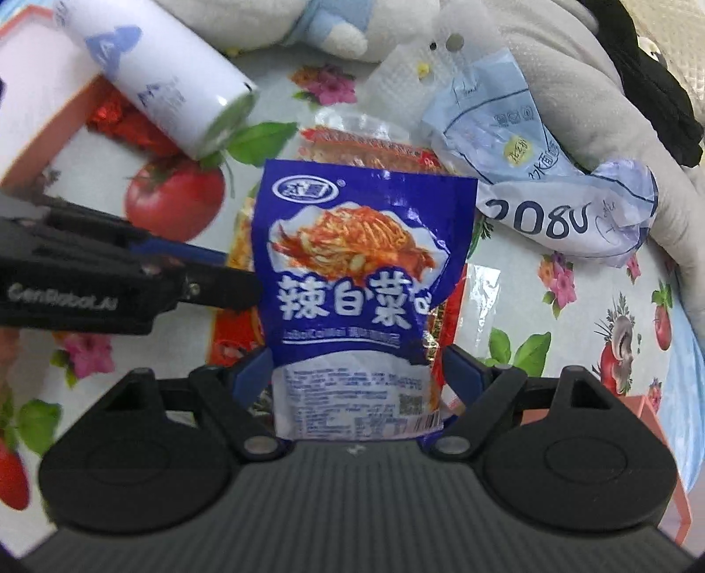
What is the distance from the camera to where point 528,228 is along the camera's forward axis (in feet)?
0.705

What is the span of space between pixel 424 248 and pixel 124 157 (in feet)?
0.669

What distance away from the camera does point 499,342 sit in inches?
8.55

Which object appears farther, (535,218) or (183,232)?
(535,218)

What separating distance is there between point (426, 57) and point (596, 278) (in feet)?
0.868

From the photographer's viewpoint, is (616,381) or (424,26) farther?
(616,381)

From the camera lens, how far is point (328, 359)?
150 millimetres

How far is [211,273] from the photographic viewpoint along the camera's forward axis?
11.8 centimetres

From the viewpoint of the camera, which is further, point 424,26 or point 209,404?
point 424,26

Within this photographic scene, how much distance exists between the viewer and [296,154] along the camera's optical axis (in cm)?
20.7

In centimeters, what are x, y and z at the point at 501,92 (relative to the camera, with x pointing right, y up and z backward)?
(12.6, 15.8, -23.5)

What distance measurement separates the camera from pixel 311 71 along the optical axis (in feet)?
0.750

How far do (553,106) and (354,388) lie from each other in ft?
1.041

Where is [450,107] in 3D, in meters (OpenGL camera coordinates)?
(0.074, 0.131, -0.228)

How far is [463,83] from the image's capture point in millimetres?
230

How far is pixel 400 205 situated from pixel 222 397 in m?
0.118

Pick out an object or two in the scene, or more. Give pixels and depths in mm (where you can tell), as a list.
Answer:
- crumpled blue-white plastic bag (528,176): 222 mm
- blue snack packet (352,282): 148 mm
- orange box (647,414)
- plush toy (334,26): 177 mm
- orange-red snack packet (229,344): 165 mm

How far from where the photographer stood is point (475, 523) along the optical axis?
35 millimetres
